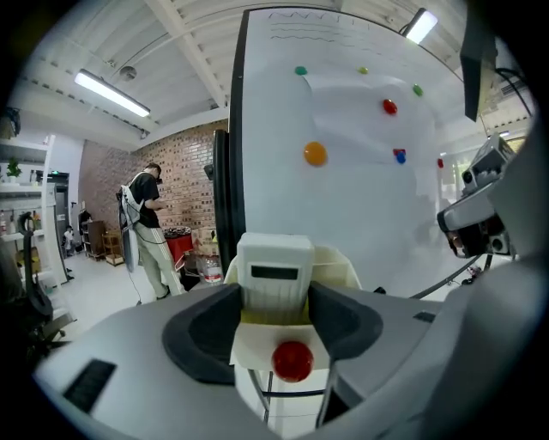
Do you think the eraser near <274, 273> or pixel <242, 213> is closer to the camera?
Answer:
The eraser near <274, 273>.
Do you think pixel <317, 184> or pixel <175, 172> is closer to the camera?
Answer:
Pixel <317, 184>.
Do you think pixel <370, 189> or the brick wall near <184, 162> is closer to the camera?
Answer:
Pixel <370, 189>.
Tell me the distance from the viewpoint to pixel <178, 187>.
Answer:
6.0 feet.
Along the viewing direction, how far away is pixel <174, 168>?
Answer:
5.9 feet.
Estimate the camera's range to pixel <197, 160>.
Answer:
5.9 feet.
